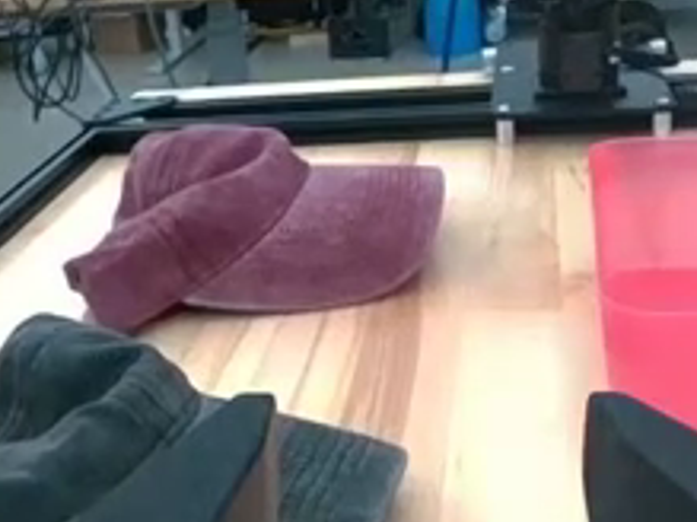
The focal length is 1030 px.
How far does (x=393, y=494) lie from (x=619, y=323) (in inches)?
3.91

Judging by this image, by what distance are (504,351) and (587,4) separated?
1.092 ft

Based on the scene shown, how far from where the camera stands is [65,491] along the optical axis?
314 millimetres

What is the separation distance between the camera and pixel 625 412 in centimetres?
9.8

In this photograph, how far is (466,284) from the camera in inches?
21.13

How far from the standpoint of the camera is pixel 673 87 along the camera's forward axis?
0.742 meters

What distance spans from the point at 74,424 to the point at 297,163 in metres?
0.248

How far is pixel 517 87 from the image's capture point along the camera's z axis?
30.28 inches

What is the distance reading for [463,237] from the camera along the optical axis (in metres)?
0.588

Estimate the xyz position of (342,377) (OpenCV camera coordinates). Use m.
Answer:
(-0.003, 0.052, 0.464)

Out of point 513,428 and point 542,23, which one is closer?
point 513,428

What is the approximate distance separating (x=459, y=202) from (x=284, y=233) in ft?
0.493

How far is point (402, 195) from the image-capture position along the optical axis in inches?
21.52

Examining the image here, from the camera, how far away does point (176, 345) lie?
1.647 ft

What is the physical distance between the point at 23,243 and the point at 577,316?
0.350 metres

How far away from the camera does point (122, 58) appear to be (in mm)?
3291

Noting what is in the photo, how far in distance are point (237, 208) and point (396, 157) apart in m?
0.217

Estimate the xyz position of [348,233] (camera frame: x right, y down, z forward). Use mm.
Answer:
(0, -14, 532)

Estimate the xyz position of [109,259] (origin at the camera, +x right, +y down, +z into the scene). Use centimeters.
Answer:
(-11.9, -0.1, 51.2)
